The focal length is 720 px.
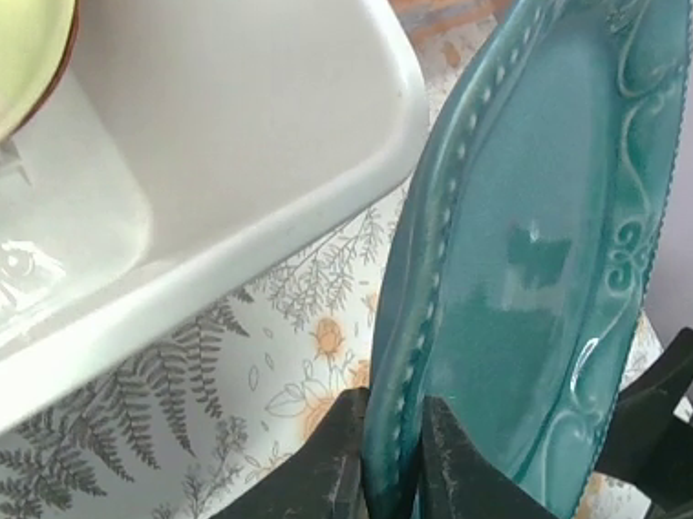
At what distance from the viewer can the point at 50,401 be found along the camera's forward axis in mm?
135

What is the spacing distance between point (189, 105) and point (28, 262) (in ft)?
0.287

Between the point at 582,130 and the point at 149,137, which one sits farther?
the point at 149,137

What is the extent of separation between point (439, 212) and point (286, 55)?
0.155 m

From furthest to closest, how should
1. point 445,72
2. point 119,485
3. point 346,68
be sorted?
point 445,72, point 119,485, point 346,68

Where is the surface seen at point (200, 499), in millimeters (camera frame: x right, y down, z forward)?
(-66, 109, 323)

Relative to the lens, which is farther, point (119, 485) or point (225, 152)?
point (119, 485)

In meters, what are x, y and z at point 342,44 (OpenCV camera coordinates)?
(-0.001, -0.069, 0.239)

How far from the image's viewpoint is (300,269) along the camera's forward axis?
1.317 ft

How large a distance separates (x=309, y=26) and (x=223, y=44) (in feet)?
0.117

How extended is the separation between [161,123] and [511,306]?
17.5 cm

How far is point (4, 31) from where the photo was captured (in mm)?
236

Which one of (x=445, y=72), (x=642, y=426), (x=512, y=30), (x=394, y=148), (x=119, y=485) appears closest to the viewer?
(x=512, y=30)

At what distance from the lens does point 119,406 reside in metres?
0.314

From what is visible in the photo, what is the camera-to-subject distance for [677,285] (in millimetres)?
658

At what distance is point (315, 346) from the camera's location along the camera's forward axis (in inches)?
15.38

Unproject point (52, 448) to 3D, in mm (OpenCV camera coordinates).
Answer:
(-118, 76, 291)

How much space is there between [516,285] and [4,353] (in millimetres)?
118

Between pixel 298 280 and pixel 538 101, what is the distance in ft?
0.811

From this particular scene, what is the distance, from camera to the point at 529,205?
17.9cm

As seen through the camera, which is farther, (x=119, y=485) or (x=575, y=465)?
(x=119, y=485)

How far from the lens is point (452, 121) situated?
110mm

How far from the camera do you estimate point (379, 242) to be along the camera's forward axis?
0.447m
